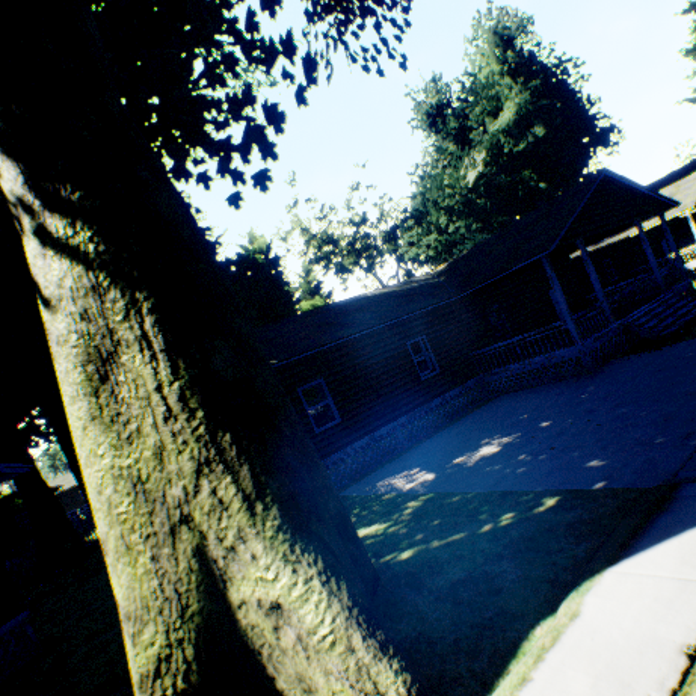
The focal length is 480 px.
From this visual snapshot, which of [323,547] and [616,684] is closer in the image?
[616,684]

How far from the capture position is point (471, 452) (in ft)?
42.1

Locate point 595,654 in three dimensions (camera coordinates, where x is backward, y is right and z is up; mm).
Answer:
(-3982, 2222, -2756)

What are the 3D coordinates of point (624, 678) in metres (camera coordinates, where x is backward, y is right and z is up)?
(-3.61, 2.27, -2.72)

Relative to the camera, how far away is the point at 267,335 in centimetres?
1873

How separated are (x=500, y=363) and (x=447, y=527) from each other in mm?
11616

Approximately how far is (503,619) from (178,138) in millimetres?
16303

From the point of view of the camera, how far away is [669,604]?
414 centimetres

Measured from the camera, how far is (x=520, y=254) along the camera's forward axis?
17.1 meters

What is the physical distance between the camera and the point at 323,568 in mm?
4947

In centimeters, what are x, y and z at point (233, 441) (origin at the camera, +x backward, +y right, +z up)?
(-558, -129, -109)

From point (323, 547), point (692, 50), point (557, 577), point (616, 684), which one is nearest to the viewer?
point (616, 684)

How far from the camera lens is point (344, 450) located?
1596 cm

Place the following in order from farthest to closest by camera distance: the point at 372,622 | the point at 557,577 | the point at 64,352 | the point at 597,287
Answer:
the point at 597,287 > the point at 64,352 > the point at 557,577 > the point at 372,622

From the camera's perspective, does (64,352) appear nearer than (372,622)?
No

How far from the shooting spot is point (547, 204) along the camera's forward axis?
20352mm

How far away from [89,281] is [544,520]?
23.2 feet

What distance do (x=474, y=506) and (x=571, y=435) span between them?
3255mm

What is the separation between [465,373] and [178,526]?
15.7m

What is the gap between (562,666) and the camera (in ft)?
13.2

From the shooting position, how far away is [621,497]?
6721 mm

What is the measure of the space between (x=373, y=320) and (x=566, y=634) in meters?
13.4

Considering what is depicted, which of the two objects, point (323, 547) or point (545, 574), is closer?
point (323, 547)
